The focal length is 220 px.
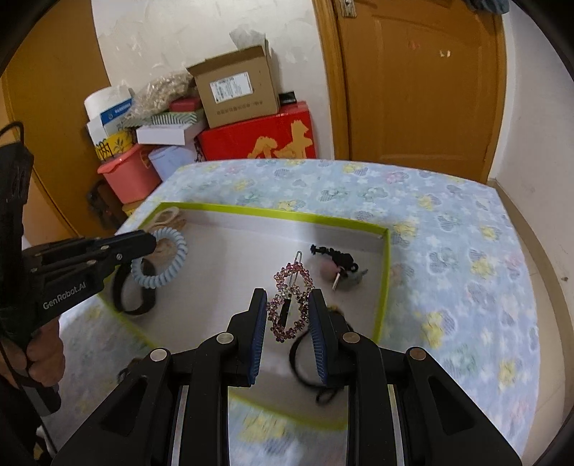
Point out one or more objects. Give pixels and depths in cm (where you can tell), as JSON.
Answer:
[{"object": "spiral tie", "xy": [171, 270]}, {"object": "pink rhinestone hair clip", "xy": [298, 278], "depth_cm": 14.0}, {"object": "beaded black hair tie", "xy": [340, 262]}, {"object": "black band", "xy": [135, 299]}, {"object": "tray", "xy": [272, 214], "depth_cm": 20.6}]

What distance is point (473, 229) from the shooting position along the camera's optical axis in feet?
0.588

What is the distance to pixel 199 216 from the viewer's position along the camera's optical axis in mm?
249

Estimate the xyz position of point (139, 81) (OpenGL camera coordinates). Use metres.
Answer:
(-0.637, 0.695, -0.611)

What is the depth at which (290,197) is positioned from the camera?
26.6 cm

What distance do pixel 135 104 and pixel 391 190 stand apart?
30.25 inches

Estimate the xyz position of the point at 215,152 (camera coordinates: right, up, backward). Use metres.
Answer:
(-0.250, 0.313, -0.715)

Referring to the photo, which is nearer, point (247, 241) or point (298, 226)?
point (298, 226)

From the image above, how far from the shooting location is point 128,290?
0.197m

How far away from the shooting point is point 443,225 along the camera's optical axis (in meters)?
0.192

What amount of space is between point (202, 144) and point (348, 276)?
0.726 meters

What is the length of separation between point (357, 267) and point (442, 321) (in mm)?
85

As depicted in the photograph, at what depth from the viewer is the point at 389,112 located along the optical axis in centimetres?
68.0

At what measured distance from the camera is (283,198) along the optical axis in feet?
0.876

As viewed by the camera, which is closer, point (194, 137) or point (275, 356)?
point (275, 356)

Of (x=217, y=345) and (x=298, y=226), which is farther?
(x=298, y=226)

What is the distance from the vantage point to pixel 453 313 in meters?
0.132

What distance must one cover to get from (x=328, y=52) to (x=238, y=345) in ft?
2.837
